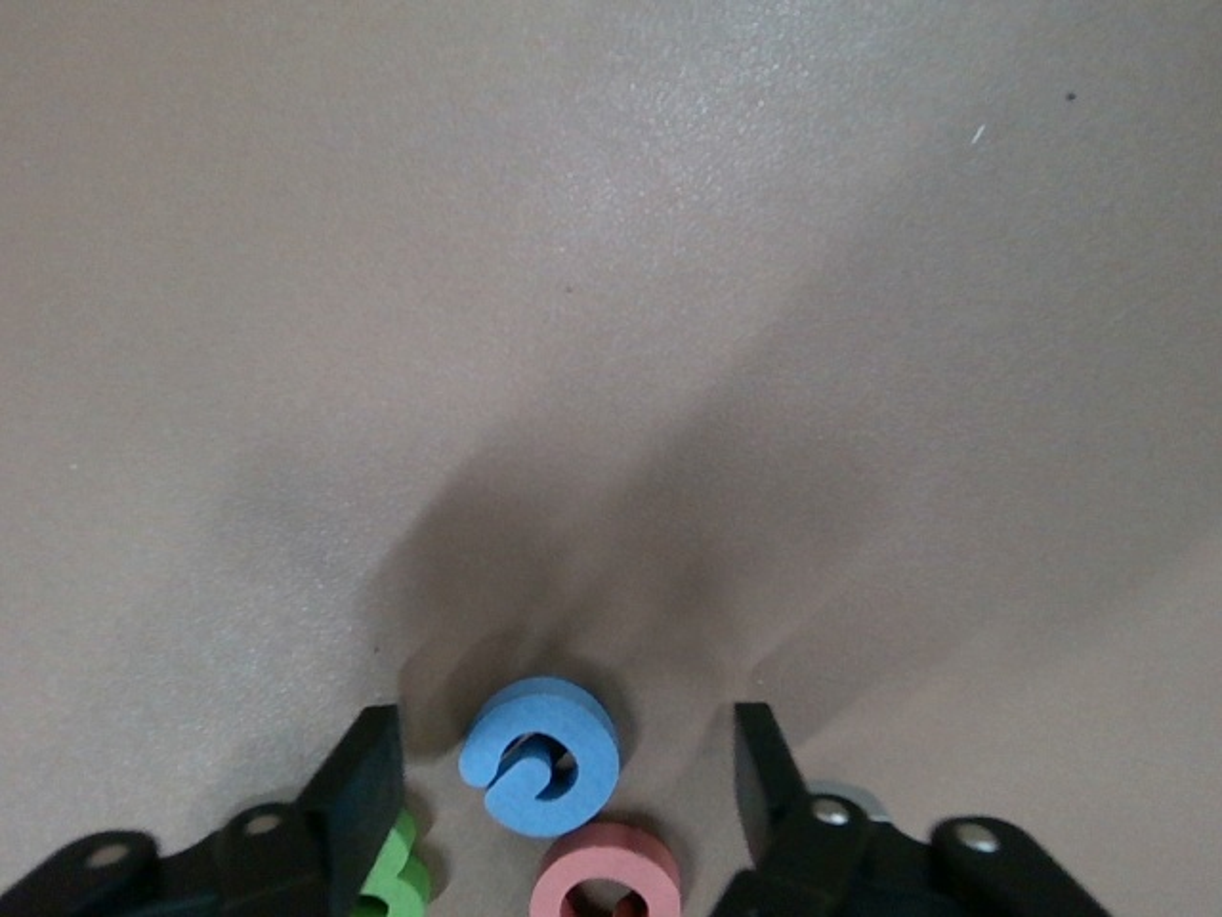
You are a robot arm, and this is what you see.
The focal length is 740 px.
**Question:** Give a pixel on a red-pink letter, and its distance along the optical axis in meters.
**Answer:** 606,874, 0.158 m

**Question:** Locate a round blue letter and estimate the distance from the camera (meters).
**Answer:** 543,755, 0.156 m

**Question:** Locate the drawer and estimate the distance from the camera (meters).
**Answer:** I don't see the drawer anywhere in the frame.

